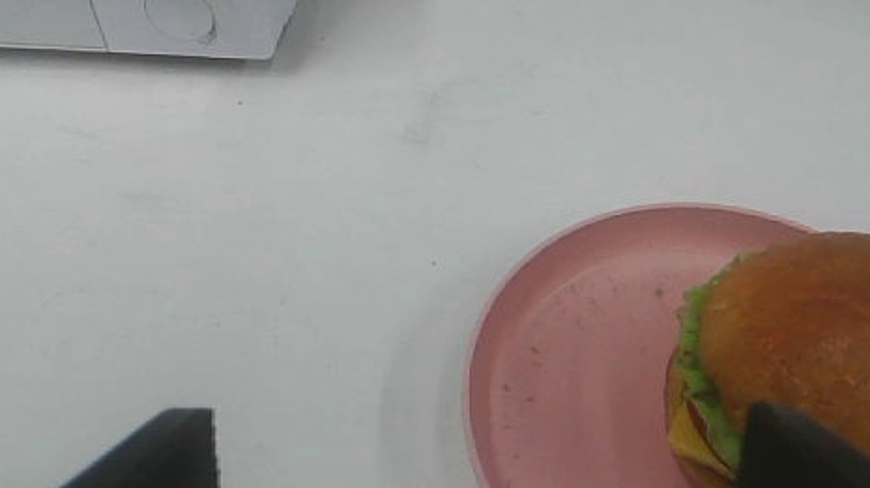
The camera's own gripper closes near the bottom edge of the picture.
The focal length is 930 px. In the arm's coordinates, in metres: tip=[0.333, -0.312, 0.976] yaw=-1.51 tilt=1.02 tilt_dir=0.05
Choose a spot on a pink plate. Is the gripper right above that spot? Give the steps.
Pink plate: at (579, 427)
Where the gripper would land: below the picture
Error right in the picture ≈ 0.055 m
Error up in the picture ≈ 0.122 m
Picture right, in the arm's axes = (cos(yaw), sin(yaw)) = (cos(-1.51), sin(-1.51)) = (0.061, -0.998)
Picture up, in the arm's axes = (-sin(yaw), cos(yaw)) = (0.998, 0.061)
Move = error right × picture right + error up × picture up = 0.055 × (0.061, -0.998) + 0.122 × (0.998, 0.061) = (0.125, -0.047) m
New position = tip + move = (0.333, -0.312) + (0.125, -0.047) = (0.458, -0.359) m
Length of the move = √(0.125² + (-0.047)²) = 0.134 m
Lined up (within 0.02 m)? 0.134 ≥ 0.02, so no
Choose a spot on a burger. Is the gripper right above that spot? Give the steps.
Burger: at (850, 354)
Where the gripper would land: below the picture
Error right in the picture ≈ 0.126 m
Error up in the picture ≈ 0.101 m
Picture right, in the arm's axes = (cos(yaw), sin(yaw)) = (cos(-1.51), sin(-1.51)) = (0.061, -0.998)
Picture up, in the arm's axes = (-sin(yaw), cos(yaw)) = (0.998, 0.061)
Move = error right × picture right + error up × picture up = 0.126 × (0.061, -0.998) + 0.101 × (0.998, 0.061) = (0.108, -0.120) m
New position = tip + move = (0.333, -0.312) + (0.108, -0.120) = (0.441, -0.432) m
Length of the move = √(0.108² + (-0.120)²) = 0.161 m
Lined up (within 0.02 m)? 0.161 ≥ 0.02, so no
